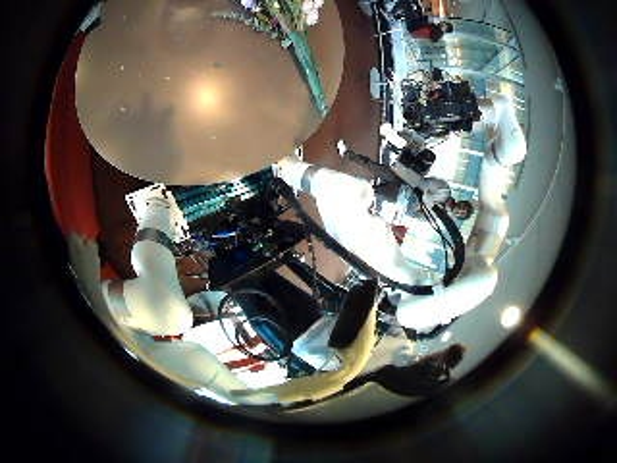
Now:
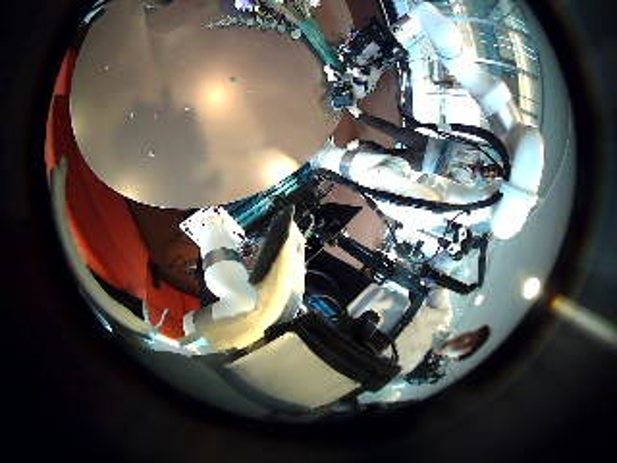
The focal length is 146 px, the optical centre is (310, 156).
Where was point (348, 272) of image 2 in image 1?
[299, 296]
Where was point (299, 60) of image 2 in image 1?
[282, 68]
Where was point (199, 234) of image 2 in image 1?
[141, 212]
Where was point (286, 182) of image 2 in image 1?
[244, 185]
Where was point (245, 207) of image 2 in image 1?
[196, 200]
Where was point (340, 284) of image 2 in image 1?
[288, 309]
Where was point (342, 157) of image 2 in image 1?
[304, 171]
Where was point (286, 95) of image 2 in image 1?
[261, 95]
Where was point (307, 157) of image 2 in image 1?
[269, 162]
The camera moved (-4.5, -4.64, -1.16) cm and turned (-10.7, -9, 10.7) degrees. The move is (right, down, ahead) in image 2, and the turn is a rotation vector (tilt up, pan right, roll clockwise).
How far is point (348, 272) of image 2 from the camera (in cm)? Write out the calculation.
Same point in image 1: (299, 296)
Lens distortion: too large to triangulate
Depth by eye ≈ 61.2 cm
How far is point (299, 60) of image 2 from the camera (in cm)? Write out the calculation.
Same point in image 1: (282, 68)
Lens distortion: too large to triangulate
Depth by eye ≈ 34.2 cm
